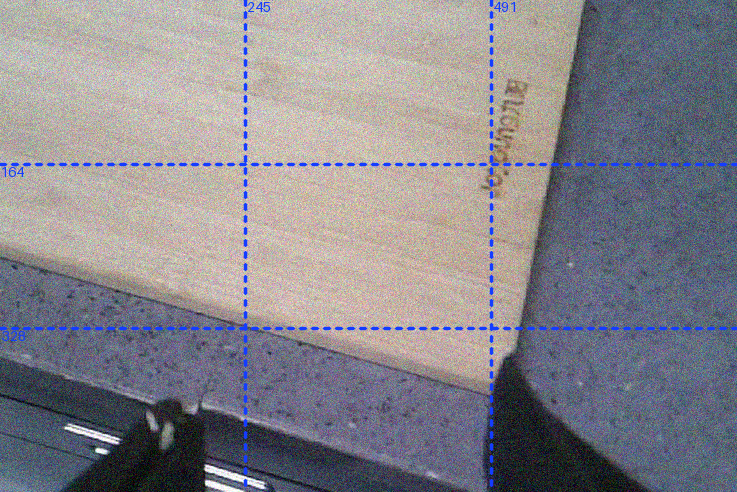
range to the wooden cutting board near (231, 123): 337 mm
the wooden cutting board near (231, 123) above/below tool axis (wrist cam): up: 9 mm
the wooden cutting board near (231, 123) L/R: left
